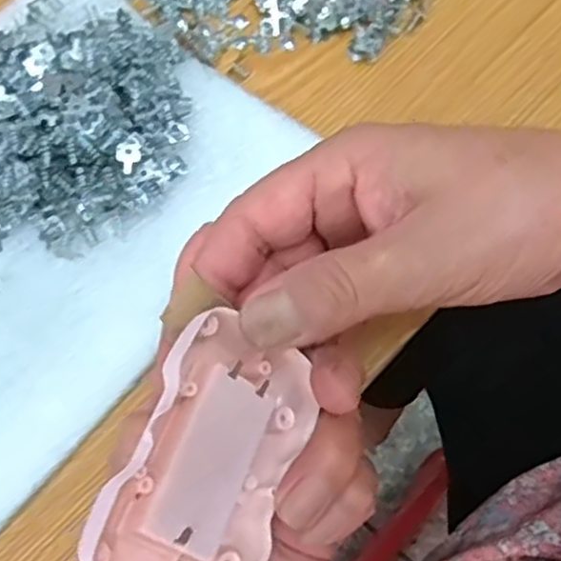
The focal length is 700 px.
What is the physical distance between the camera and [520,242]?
0.200m

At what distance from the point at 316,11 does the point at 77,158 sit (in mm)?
146

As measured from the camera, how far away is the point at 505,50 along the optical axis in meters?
0.364

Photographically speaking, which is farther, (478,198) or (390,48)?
(390,48)

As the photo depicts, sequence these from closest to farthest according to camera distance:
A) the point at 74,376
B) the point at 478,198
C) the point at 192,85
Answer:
the point at 478,198, the point at 74,376, the point at 192,85

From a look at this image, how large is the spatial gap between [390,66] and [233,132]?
92mm

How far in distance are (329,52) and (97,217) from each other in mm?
149

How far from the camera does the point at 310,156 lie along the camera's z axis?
0.220 meters

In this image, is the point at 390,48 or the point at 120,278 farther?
the point at 390,48

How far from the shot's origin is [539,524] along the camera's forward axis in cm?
33.4

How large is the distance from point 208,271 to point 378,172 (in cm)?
6.3

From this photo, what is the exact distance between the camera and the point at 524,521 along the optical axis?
0.346 m

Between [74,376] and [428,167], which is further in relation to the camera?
[74,376]

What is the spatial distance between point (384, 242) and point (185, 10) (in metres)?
0.237

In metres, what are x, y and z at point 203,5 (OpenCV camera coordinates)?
(-0.041, -0.147, 0.380)

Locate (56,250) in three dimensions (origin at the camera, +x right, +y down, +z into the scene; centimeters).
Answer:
(-10.2, -1.4, 33.2)

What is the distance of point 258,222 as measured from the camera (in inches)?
8.84

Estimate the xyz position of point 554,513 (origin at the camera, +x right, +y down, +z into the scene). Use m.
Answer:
(0.136, 0.115, 0.336)

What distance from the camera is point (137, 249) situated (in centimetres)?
33.3

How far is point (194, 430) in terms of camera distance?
0.207 metres

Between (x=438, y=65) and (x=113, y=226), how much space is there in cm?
18.6

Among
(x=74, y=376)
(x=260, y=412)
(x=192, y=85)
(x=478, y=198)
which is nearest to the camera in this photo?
(x=478, y=198)

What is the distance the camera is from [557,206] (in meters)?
0.199
